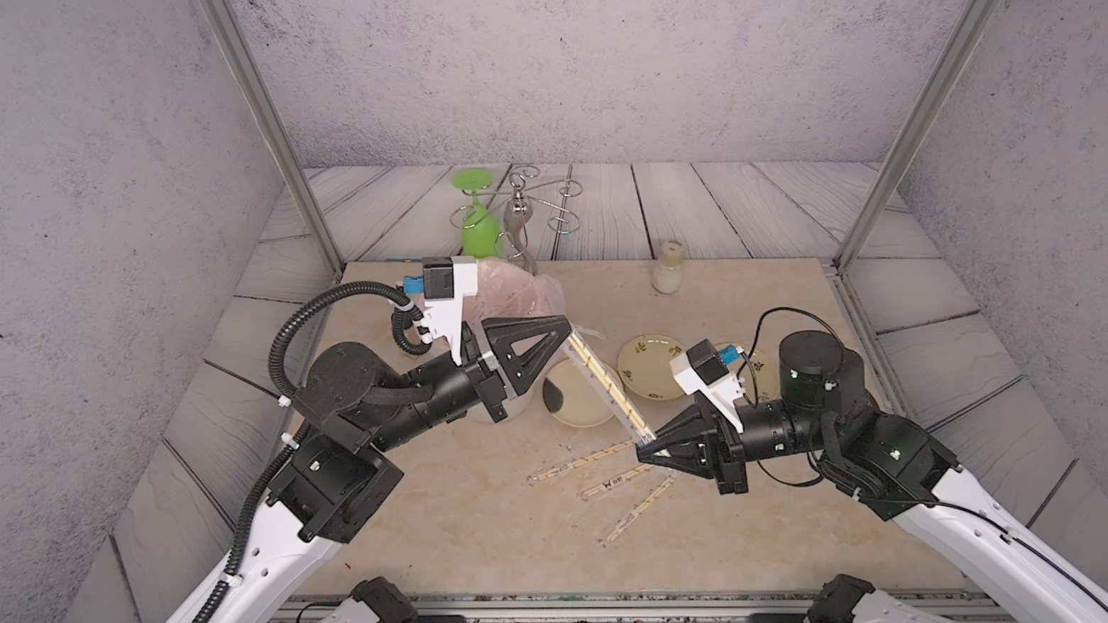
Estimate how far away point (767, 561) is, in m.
0.822
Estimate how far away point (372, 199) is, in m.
1.140
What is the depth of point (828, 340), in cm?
50.4
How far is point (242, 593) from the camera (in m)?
0.410
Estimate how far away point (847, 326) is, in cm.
112.3
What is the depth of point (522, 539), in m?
0.844
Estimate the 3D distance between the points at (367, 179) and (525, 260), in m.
0.375
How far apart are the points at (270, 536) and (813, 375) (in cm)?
48.0
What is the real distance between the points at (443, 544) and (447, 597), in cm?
7.4
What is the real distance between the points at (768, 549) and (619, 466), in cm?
26.1
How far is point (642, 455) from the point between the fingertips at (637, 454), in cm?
0.7
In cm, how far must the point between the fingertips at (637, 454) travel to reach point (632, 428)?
3.3
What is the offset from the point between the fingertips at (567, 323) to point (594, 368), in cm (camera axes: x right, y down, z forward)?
2.7, 4.5, 1.6
